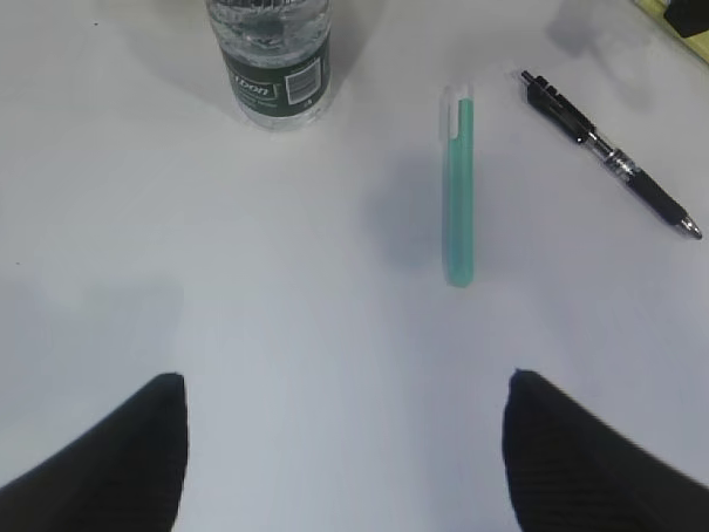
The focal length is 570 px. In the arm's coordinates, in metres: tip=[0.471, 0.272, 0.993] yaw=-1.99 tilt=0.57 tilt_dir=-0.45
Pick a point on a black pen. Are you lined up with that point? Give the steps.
Black pen: pixel (543, 96)
Spot straight below the gripper: (332, 394)
Offset right in the picture ≈ 0.130 m
Offset up in the picture ≈ 0.184 m
Picture right, in the arm's axes = (cos(yaw), sin(yaw)) = (cos(-1.99), sin(-1.99)) = (-0.407, -0.913)
Picture up, in the arm's axes = (-sin(yaw), cos(yaw)) = (0.913, -0.407)
Move = offset right × picture right + offset up × picture up = 0.130 × (-0.407, -0.913) + 0.184 × (0.913, -0.407) = (0.115, -0.194) m
Goal = tip + move = (0.471, 0.272) + (0.115, -0.194) = (0.586, 0.078) m
Length of the move = √(0.115² + (-0.194)²) = 0.226 m
Lined up (within 0.02 m)? 0.226 ≥ 0.02, so no
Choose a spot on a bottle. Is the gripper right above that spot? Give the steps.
Bottle: pixel (272, 41)
Spot straight below the gripper: (332, 394)
Offset right in the picture ≈ -0.031 m
Offset up in the picture ≈ 0.160 m
Picture right, in the arm's axes = (cos(yaw), sin(yaw)) = (cos(-1.99), sin(-1.99)) = (-0.407, -0.913)
Picture up, in the arm's axes = (-sin(yaw), cos(yaw)) = (0.913, -0.407)
Move = offset right × picture right + offset up × picture up = -0.031 × (-0.407, -0.913) + 0.160 × (0.913, -0.407) = (0.159, -0.037) m
Goal = tip + move = (0.471, 0.272) + (0.159, -0.037) = (0.630, 0.235) m
Length of the move = √(0.159² + (-0.037)²) = 0.163 m
Lined up (within 0.02 m)? 0.163 ≥ 0.02, so no
